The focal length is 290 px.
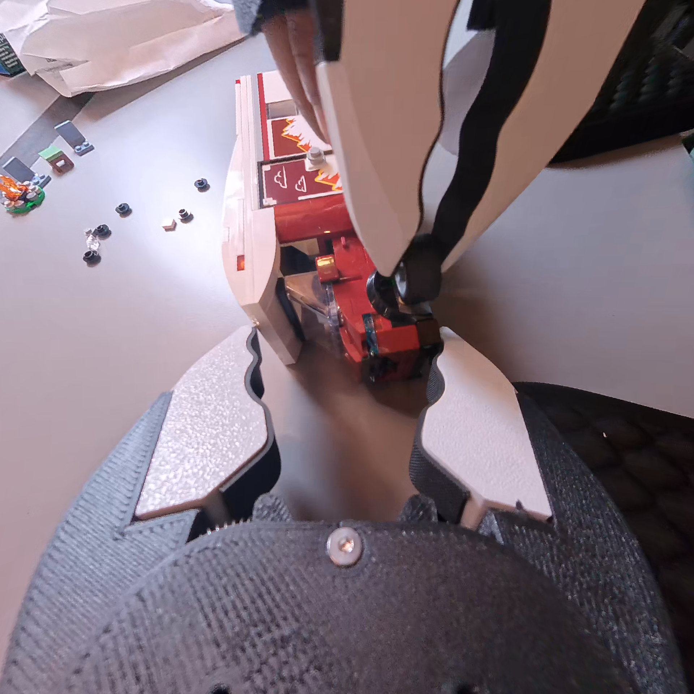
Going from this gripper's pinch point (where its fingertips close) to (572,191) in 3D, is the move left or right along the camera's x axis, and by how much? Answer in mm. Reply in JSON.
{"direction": "right", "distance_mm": 160}

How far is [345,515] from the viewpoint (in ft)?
0.436

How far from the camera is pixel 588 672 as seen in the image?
3.8 centimetres

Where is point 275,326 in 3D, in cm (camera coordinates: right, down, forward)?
(-3.2, -0.9, 12.8)

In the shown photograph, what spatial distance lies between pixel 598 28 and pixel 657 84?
27.1 centimetres

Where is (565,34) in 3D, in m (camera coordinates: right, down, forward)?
(0.046, -0.065, 0.061)

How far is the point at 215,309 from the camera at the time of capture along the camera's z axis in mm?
190

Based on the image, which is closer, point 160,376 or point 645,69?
point 160,376

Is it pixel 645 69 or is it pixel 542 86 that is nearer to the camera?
pixel 542 86

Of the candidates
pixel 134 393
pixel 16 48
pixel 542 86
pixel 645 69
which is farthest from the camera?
pixel 16 48

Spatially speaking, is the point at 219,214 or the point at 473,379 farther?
the point at 219,214

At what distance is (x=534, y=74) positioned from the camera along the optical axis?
0.064 m

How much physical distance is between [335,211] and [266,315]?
52 millimetres

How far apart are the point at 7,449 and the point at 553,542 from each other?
0.250 m

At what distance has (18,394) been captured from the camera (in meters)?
0.175

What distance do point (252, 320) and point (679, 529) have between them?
177mm

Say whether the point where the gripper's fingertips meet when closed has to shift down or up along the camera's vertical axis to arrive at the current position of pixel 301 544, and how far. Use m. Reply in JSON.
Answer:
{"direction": "down", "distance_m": 0.043}

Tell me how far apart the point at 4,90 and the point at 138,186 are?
328 mm

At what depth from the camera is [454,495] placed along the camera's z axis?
0.066 metres

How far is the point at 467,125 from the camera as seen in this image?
0.079 m

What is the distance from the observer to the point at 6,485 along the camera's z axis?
152 mm

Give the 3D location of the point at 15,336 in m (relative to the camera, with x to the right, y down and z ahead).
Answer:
(-0.222, -0.007, 0.194)

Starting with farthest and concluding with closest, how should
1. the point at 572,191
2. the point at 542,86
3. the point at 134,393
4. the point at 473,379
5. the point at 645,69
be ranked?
the point at 645,69, the point at 572,191, the point at 134,393, the point at 473,379, the point at 542,86

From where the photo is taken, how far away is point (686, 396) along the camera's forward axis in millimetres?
141

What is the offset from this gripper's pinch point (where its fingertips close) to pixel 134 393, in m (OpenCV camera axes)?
(-0.123, 0.036, 0.025)

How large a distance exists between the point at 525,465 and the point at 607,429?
0.086 metres

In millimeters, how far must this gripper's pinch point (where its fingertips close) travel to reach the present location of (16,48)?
519
